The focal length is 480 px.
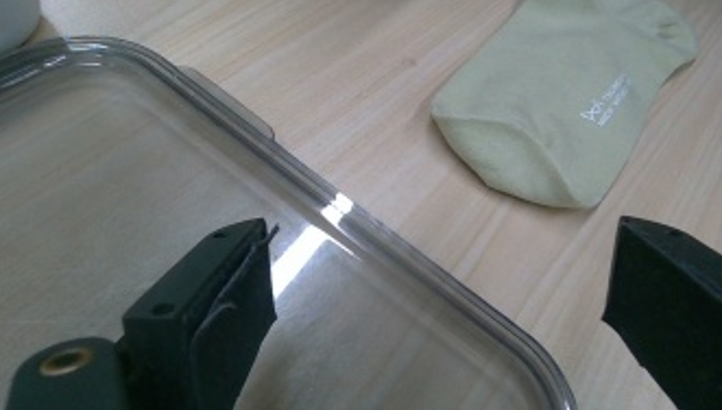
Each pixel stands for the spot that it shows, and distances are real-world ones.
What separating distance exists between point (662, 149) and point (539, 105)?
5.7 cm

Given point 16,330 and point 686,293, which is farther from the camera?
point 16,330

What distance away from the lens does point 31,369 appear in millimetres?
62

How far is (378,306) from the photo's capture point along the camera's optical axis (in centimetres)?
13.6

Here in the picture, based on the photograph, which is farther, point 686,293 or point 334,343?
point 334,343

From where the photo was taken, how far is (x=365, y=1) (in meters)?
0.208

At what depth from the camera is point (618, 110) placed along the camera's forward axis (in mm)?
198

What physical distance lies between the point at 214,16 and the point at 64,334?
12.6cm

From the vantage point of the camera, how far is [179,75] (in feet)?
0.545

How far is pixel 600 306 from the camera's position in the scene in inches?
5.80

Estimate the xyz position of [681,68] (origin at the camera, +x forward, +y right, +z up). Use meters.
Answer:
(0.224, 0.160, 0.068)

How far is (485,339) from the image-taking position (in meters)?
0.134

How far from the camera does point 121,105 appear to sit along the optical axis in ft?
0.517

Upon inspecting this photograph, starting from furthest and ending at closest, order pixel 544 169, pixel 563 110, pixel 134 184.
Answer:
pixel 563 110
pixel 544 169
pixel 134 184

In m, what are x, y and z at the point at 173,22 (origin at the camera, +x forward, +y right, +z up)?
(0.183, -0.070, 0.068)

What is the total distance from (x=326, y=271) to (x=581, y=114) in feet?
0.424

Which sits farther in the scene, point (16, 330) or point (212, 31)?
point (212, 31)

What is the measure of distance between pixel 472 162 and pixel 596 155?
0.182 feet

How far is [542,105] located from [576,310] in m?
0.088

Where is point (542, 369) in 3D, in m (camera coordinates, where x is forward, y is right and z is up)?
(0.130, 0.052, -0.047)

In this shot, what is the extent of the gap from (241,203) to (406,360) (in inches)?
2.65

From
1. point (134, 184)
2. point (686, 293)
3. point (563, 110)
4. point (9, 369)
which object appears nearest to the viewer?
point (686, 293)

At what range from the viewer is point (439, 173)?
0.166 meters
